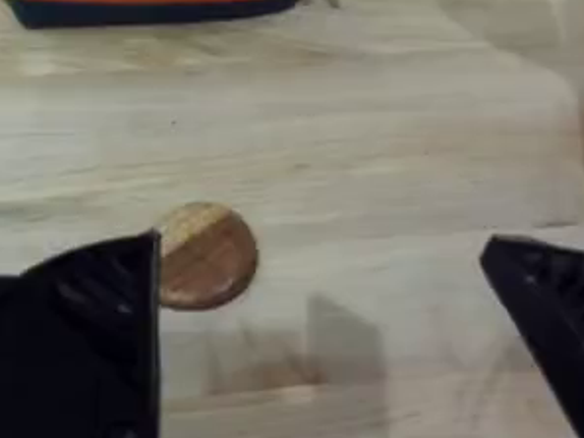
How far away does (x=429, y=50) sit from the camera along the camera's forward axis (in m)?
0.547

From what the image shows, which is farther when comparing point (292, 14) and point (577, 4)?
point (577, 4)

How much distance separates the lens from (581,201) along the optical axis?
53.7 cm

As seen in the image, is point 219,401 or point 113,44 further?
point 113,44

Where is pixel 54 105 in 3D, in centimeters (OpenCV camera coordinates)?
(-16.6, -8.0, 48.0)

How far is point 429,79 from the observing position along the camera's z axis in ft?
1.775

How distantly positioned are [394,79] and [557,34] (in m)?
0.132

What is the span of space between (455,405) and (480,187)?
14.9 centimetres

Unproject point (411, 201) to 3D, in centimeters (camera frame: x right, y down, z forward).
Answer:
(8.0, -1.3, 51.3)

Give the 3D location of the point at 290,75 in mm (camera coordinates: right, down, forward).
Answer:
(-2, -104, 521)

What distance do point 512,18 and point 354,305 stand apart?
0.832ft

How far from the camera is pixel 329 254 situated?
49.2 centimetres

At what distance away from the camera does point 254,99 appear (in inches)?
20.09

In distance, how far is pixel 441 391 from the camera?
483 millimetres

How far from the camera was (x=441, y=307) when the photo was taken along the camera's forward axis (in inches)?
19.57

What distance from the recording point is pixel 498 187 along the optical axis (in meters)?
0.528

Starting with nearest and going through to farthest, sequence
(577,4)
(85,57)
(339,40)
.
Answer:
(85,57)
(339,40)
(577,4)

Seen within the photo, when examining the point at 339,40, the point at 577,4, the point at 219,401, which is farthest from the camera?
the point at 577,4

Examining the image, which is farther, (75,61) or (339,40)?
(339,40)

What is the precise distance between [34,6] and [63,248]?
170 millimetres

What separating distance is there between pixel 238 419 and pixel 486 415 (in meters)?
0.156

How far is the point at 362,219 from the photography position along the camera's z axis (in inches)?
19.79

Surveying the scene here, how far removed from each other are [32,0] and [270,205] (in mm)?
215
